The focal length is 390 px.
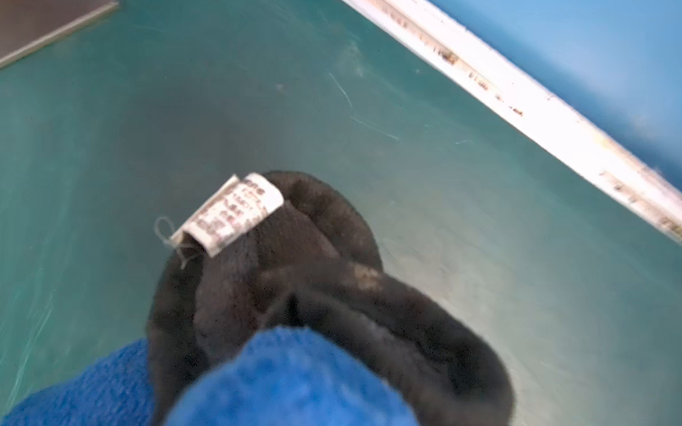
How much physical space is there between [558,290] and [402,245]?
7.9cm

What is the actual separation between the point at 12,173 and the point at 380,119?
175mm

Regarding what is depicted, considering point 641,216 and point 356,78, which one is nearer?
point 356,78

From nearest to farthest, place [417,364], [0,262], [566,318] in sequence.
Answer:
[417,364] < [0,262] < [566,318]

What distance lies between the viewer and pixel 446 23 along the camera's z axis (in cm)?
19.7

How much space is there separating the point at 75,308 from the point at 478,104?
0.212 metres

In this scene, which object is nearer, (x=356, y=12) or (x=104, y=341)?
(x=104, y=341)

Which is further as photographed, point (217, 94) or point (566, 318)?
point (566, 318)

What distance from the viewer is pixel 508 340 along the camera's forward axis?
20.1cm

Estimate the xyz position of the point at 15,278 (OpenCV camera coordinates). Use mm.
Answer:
(-148, 28, 163)

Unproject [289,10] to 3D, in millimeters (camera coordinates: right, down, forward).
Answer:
(-26, -94, 184)

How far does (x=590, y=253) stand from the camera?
8.21 inches

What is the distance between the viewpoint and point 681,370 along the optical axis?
0.706 ft

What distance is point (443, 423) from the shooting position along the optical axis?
65 mm

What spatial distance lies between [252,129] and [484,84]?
0.385 ft

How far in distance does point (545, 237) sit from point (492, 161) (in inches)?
1.67

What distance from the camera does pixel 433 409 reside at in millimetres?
65

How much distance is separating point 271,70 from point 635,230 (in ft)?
0.636

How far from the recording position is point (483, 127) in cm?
20.0

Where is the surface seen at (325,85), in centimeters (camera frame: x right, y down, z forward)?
(-0.9, -5.9, 18.7)

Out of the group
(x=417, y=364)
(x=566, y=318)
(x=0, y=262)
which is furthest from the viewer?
(x=566, y=318)

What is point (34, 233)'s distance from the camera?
0.164 metres

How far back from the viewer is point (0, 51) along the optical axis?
0.519ft
